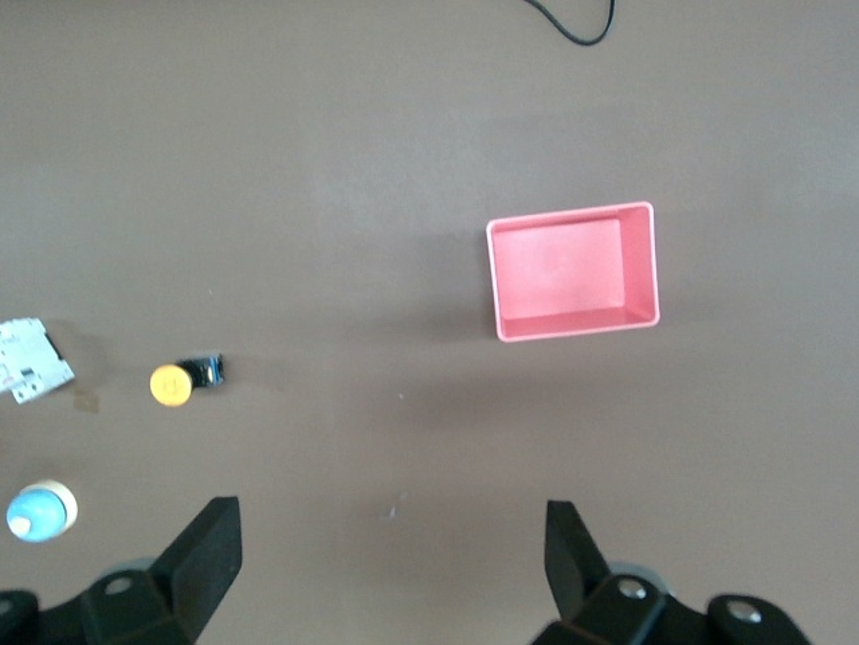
Relative to the pink tray located at (573, 272), is steering to the right a move away from or toward it?
Answer:
Toward.
Which way, right or left, is the correct direction to pan the camera to centre the yellow button located at (171, 386)?
Answer:
Left.
